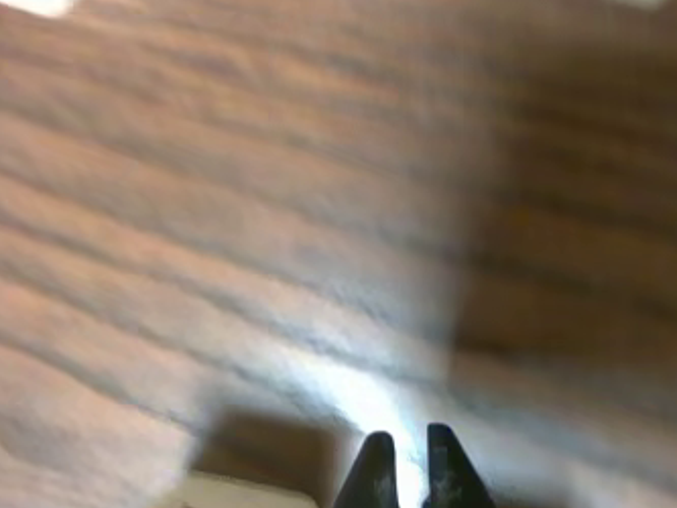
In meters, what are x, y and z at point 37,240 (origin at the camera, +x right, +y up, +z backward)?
(-0.060, 0.003, -0.138)

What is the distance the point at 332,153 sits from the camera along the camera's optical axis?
0.386 feet

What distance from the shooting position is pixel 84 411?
0.459ft

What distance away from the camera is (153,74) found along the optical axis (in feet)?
0.41

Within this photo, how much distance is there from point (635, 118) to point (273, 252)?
0.219 ft

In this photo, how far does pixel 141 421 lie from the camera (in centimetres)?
13.6

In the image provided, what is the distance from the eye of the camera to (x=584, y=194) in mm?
105

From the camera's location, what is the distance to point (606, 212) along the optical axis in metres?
0.10

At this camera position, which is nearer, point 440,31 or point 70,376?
point 440,31

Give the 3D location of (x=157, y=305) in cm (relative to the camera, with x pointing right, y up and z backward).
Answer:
(-3.5, -1.0, -13.2)

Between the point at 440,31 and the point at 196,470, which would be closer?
the point at 440,31

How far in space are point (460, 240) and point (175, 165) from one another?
55 millimetres

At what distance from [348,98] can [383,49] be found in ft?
0.03

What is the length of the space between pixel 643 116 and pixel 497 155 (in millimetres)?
24

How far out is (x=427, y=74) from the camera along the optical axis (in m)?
0.11

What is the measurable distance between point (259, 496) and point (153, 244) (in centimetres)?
5.2

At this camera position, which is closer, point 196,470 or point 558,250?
point 558,250

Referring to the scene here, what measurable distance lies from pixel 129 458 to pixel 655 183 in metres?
0.11

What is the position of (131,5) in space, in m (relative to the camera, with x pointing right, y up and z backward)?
(-0.039, 0.047, -0.126)

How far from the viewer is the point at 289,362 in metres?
0.12

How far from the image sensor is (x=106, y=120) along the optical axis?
13.1 cm
